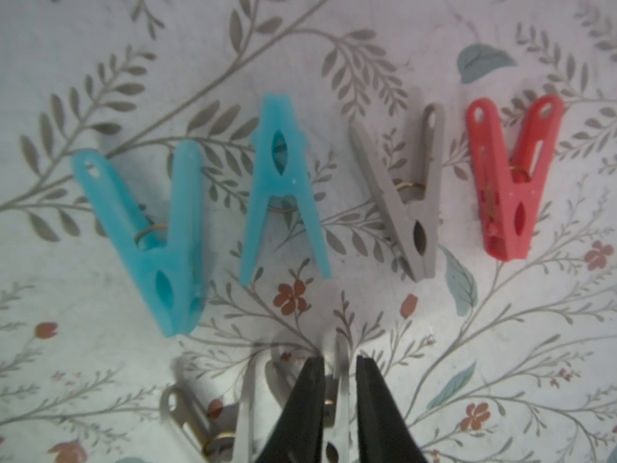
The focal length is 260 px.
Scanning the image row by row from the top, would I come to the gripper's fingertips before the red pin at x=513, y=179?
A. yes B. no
B
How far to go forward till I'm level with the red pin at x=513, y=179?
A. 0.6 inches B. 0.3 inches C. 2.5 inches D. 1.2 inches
D
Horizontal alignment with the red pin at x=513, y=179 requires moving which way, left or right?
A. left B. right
B
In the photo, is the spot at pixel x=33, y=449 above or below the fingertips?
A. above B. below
B
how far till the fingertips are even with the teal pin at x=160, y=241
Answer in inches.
0.3 inches
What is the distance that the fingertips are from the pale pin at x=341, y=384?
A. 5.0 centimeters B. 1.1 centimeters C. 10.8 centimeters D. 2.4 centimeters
B
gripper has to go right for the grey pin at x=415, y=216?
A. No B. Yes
B
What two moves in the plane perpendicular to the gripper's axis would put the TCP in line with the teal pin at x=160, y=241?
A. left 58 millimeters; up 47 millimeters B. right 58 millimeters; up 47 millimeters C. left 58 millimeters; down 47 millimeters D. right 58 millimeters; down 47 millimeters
A
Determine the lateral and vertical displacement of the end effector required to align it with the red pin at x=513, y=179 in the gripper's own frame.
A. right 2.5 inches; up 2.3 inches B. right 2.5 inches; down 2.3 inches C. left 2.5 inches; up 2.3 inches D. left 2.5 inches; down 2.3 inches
A
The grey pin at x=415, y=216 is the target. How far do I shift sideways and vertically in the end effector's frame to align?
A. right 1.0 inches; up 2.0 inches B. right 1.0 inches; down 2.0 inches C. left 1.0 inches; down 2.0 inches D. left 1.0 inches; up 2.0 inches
A
